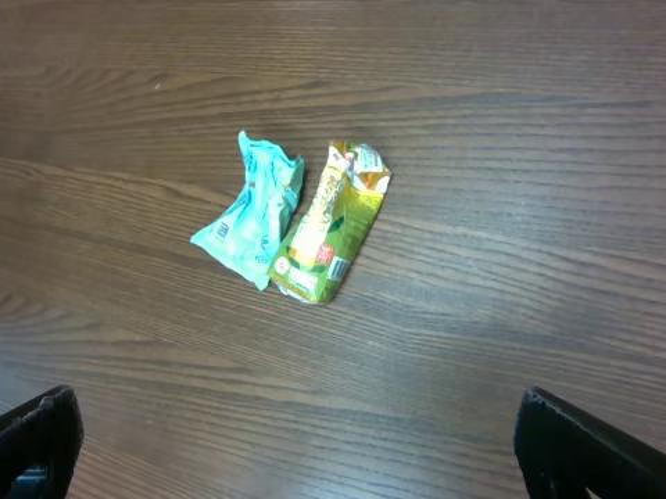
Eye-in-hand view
Point [275, 158] lies at roughly 15.6 inches from the camera.
Between point [389, 290] and point [57, 243], the greater distance from the camera belongs to point [57, 243].
Depth-wise, of point [143, 187] and point [397, 363], the nearer is point [397, 363].
The Euclidean distance from point [57, 243] to point [275, 158] measures 11.7 inches.
The depth of point [237, 354] is 16.7 inches.
The Euclidean distance from point [434, 298] to point [143, 187] measures 12.7 inches.
